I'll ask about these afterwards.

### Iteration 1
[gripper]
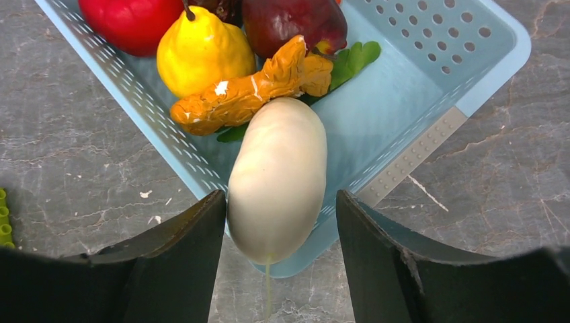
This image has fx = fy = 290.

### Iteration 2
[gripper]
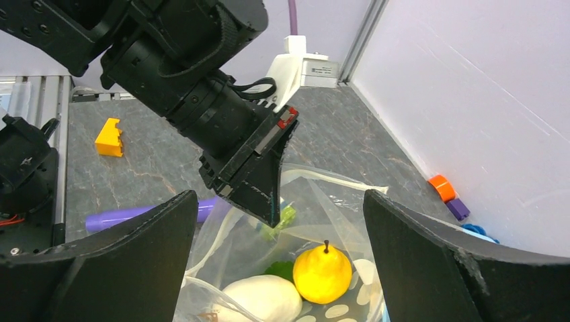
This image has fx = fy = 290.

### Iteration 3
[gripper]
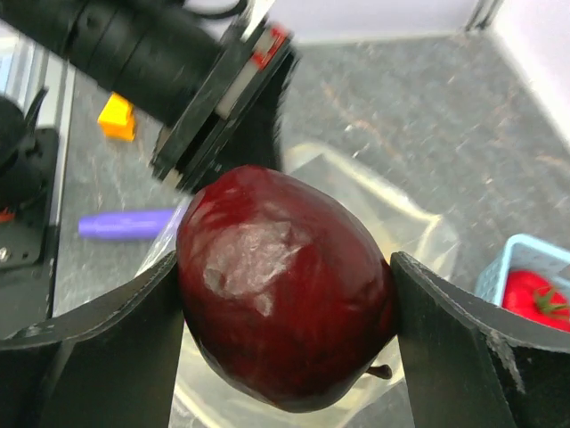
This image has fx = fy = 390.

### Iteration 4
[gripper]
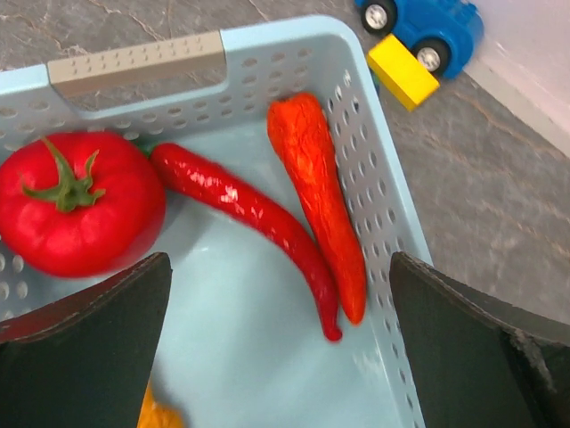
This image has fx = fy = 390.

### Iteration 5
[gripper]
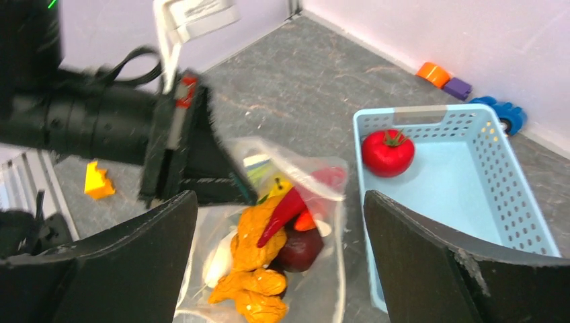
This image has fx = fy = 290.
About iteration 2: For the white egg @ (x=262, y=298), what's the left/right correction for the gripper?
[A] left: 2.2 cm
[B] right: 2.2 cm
A

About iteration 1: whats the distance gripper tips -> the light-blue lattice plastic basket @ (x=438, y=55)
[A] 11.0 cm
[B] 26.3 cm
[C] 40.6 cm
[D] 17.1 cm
D

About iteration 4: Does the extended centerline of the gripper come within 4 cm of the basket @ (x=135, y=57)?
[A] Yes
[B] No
B

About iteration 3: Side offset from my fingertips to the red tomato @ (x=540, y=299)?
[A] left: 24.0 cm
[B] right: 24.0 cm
B

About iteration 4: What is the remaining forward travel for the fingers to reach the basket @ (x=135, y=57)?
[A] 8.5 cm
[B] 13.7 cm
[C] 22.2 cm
A

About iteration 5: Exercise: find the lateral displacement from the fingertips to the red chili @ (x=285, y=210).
Right: 0.4 cm.

